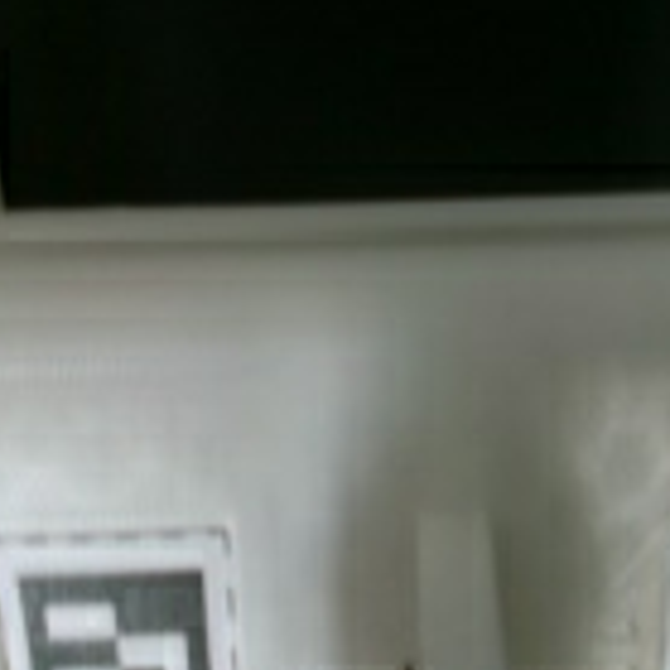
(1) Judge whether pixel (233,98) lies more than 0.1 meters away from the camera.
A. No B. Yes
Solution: B. Yes
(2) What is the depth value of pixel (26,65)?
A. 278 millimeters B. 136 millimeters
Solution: B. 136 millimeters
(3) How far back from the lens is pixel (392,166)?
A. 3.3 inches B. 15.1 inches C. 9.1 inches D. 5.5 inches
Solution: D. 5.5 inches
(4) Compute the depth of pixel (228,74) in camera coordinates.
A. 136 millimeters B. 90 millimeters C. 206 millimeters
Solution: A. 136 millimeters
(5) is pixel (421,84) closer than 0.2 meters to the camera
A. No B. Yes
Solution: B. Yes
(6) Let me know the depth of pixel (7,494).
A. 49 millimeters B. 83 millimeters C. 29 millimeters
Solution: B. 83 millimeters
